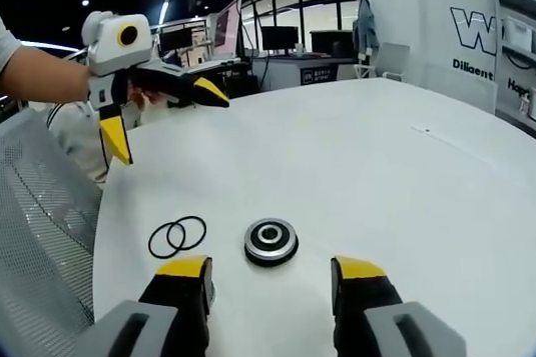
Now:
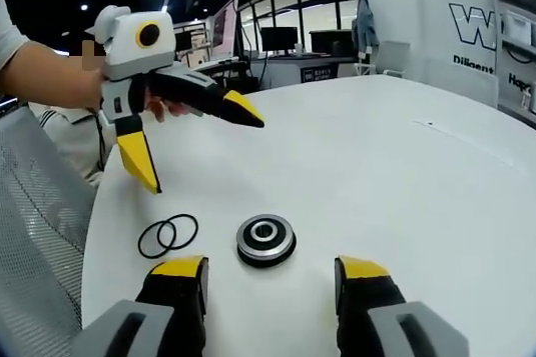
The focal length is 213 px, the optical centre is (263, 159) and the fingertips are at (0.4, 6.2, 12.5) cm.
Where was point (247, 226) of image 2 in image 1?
[254, 229]
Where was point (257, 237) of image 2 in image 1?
[264, 239]
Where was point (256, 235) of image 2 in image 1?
[263, 237]
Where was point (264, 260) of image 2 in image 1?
[270, 260]
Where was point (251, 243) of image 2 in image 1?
[258, 244]
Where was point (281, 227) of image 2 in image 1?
[285, 230]
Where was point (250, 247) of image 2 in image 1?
[257, 248]
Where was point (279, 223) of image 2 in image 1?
[283, 226]
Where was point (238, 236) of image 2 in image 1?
[246, 238]
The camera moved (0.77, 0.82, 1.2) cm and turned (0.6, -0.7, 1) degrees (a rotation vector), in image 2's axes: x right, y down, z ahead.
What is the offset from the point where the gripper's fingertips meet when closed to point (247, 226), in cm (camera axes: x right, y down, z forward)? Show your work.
In image 1: (254, 229)
Lens distortion: small
Without the rotation = (254, 229) rotated by (-0.6, 0.7, -1) degrees = (258, 232)
Parallax in x = 258 - 247 = 11 px
Pixels from centre = 258 - 263 = -5 px
Depth = (focal length × move right - pixels from centre × move ahead) / parallax = (213 × 0.77 - (-5) × 1.2) / 11 = (164.01 - (-6)) / 11 = 170.01 / 11 = 15.5 cm
Right of the camera ≈ -1.2 cm
Down from the camera ≈ 5.1 cm
From the fingertips = (right, down, depth) - fingertips = (-1.2, 5.1, 15.5) - (0.4, 6.2, 12.5) = (-1.6, -1.1, 3.0) cm
Between the fingers? no
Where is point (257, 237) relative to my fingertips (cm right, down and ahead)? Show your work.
In image 1: (264, 239)
Lens distortion: small
Without the rotation = (264, 239) rotated by (-0.6, 0.7, -1) degrees = (268, 242)
Parallax in x = 268 - 257 = 11 px
Pixels from centre = 268 - 263 = 5 px
Depth = (focal length × move right - pixels from centre × move ahead) / parallax = (213 × 0.77 - 5 × 1.2) / 11 = (164.01 - 6) / 11 = 158.01 / 11 = 14.4 cm
Right of the camera ≈ -0.4 cm
Down from the camera ≈ 5.6 cm
From the fingertips = (right, down, depth) - fingertips = (-0.4, 5.6, 14.4) - (0.4, 6.2, 12.5) = (-0.8, -0.6, 1.9) cm
Between the fingers? no
